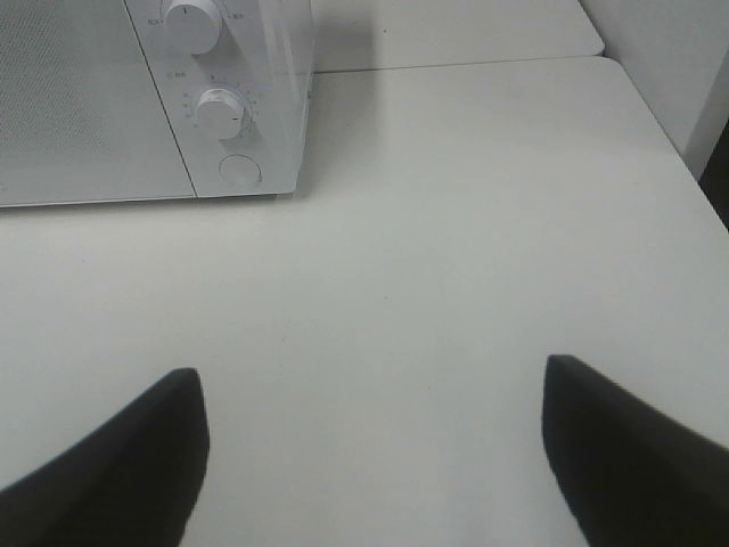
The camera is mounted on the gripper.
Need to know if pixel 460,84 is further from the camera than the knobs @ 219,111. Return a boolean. True
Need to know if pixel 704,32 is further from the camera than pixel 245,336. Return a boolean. True
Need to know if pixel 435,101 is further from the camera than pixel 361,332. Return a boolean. True
